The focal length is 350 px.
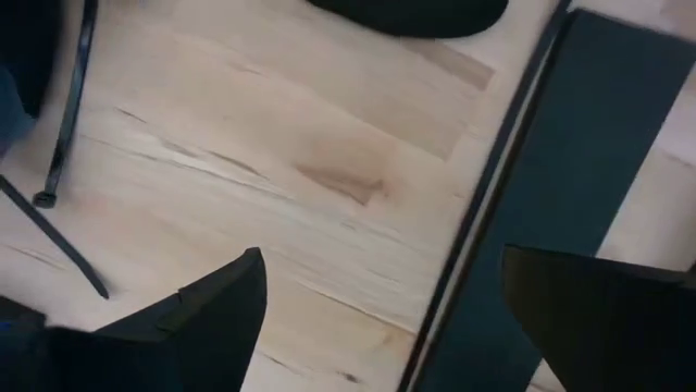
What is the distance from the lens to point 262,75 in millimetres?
161

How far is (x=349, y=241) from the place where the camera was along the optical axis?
0.18 m

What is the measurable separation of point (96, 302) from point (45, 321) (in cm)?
3.5

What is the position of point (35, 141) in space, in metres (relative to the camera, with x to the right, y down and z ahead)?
(-0.160, -0.029, 0.178)

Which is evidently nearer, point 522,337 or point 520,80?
point 520,80

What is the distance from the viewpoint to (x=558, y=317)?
3.11 inches

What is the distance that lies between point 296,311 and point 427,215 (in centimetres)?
8.6

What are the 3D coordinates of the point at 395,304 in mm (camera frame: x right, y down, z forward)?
(24, 55, 181)

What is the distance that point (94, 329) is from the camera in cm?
20.2

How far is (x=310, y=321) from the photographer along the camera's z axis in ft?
0.62

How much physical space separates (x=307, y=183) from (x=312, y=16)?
0.07 m

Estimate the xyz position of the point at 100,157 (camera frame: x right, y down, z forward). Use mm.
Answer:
(-126, -20, 177)

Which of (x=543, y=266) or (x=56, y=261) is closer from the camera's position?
(x=543, y=266)

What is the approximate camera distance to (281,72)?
0.16 metres

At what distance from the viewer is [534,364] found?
17.7 centimetres

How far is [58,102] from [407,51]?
17.0 cm

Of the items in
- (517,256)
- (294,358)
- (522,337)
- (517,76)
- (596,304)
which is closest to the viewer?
(596,304)

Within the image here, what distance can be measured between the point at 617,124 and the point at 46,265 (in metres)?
0.29

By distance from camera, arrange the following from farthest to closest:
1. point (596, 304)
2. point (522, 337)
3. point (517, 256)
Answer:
1. point (522, 337)
2. point (517, 256)
3. point (596, 304)

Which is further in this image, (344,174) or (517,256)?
(344,174)

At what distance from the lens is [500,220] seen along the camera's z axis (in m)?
0.16

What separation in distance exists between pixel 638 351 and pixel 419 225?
0.11 metres

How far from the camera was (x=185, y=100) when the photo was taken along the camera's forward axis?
16.7 centimetres
